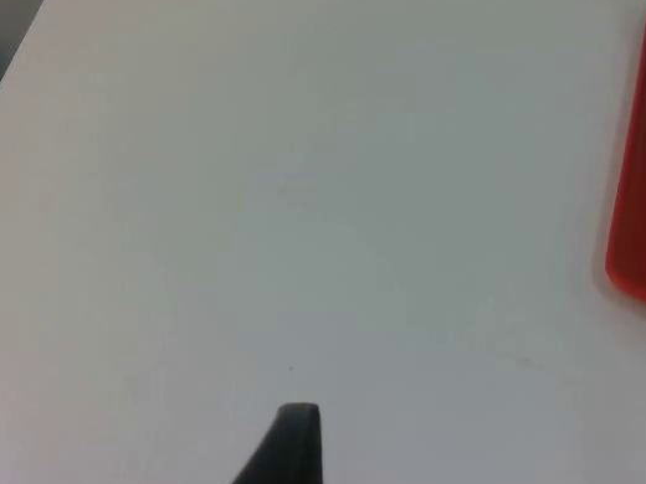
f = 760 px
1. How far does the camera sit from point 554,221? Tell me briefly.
About 516 millimeters.
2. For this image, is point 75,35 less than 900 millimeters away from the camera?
yes
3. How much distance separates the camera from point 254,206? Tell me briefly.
I'd estimate 534 millimeters.
